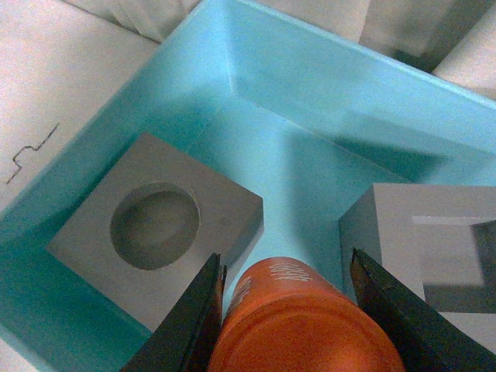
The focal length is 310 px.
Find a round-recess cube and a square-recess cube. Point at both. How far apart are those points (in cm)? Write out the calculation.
Round-recess cube: pixel (155, 232), depth ≈ 18.4 cm
Square-recess cube: pixel (434, 256), depth ≈ 17.0 cm
Difference in the image plane ≈ 15.9 cm
Depth difference = 18.4 - 17.0 = 1.4 cm
Distance = √(difference in the image plane² + depth difference²) = √(15.9² + 1.4²) = 16.0 cm
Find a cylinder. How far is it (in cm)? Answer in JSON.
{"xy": [298, 333], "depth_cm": 6.9}
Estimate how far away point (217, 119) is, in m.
0.30
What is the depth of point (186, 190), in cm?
18.4
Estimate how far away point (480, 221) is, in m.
0.17
